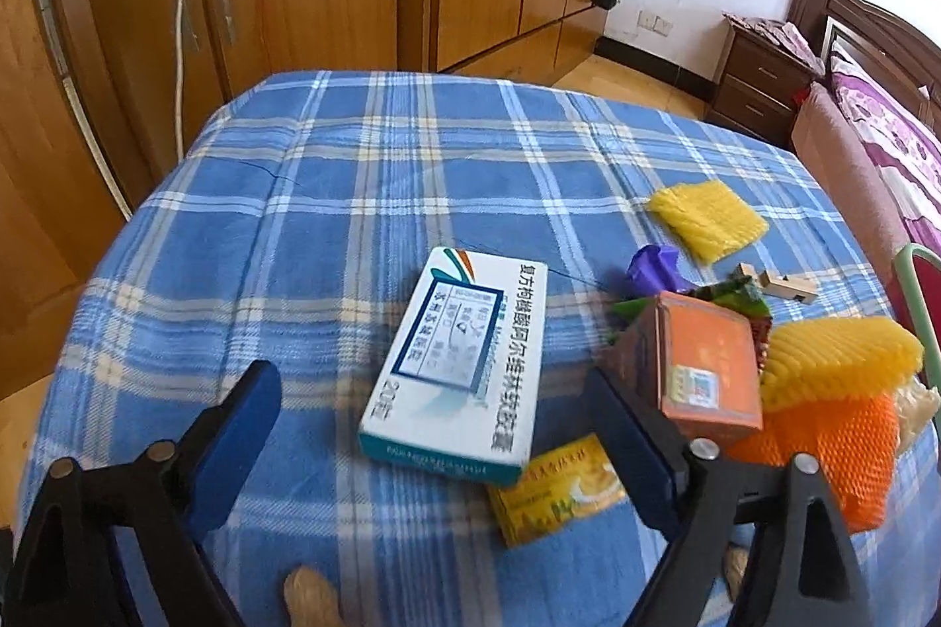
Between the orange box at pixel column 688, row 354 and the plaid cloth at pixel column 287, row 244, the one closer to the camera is the orange box.
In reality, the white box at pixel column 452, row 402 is 5 centimeters wide.
